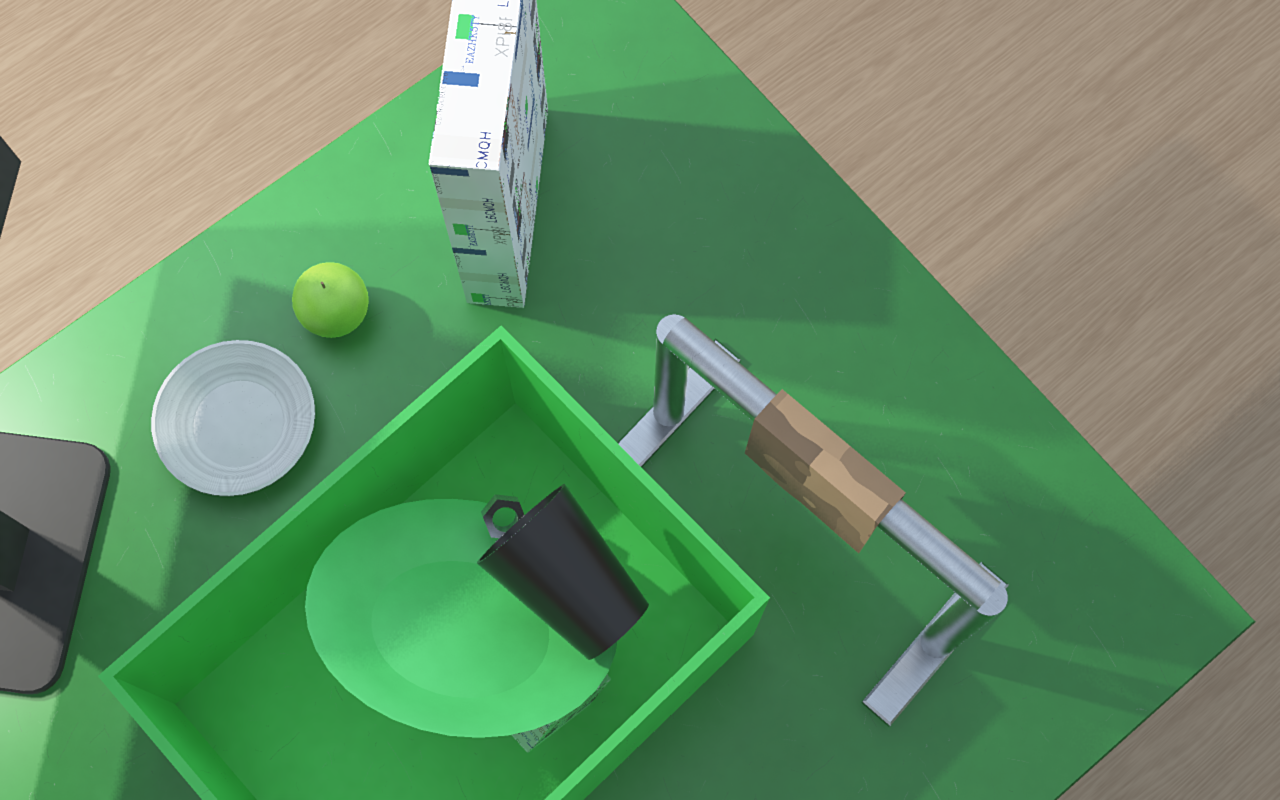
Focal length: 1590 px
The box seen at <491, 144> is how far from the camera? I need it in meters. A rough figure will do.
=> It's about 1.2 meters away.
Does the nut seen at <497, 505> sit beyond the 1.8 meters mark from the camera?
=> no
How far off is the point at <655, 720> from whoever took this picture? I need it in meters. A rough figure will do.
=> I'd estimate 1.2 meters.
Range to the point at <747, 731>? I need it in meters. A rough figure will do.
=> Maybe 1.3 meters.
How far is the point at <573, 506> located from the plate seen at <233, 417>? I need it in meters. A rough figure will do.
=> approx 0.4 meters
